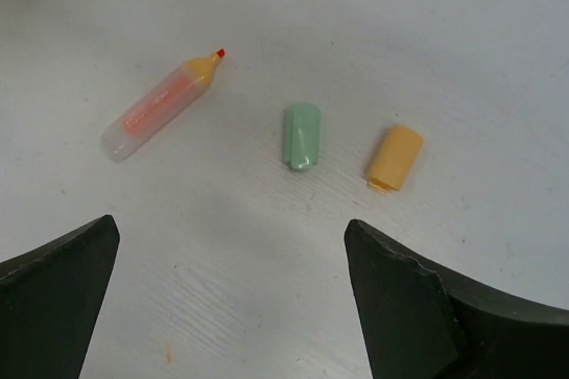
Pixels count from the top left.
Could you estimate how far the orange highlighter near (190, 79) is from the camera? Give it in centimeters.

27.8 centimeters

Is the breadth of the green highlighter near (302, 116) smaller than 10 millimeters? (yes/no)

no

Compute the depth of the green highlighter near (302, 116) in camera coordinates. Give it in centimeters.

27.1 centimeters

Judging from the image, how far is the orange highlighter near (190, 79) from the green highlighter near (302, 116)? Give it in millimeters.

80 millimeters

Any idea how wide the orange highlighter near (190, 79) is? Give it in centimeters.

2.4 centimeters

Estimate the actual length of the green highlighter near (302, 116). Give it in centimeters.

4.6 centimeters

